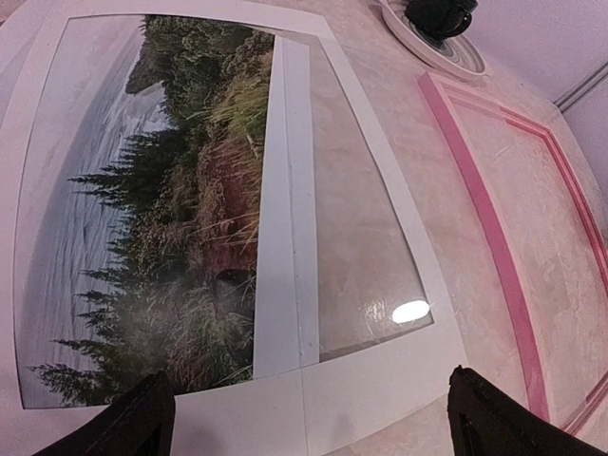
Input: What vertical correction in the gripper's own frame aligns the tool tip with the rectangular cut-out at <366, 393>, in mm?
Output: 78mm down
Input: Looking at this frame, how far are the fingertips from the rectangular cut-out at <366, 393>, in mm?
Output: 101mm
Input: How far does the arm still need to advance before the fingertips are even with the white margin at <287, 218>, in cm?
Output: 12.5cm
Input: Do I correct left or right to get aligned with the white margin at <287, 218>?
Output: left
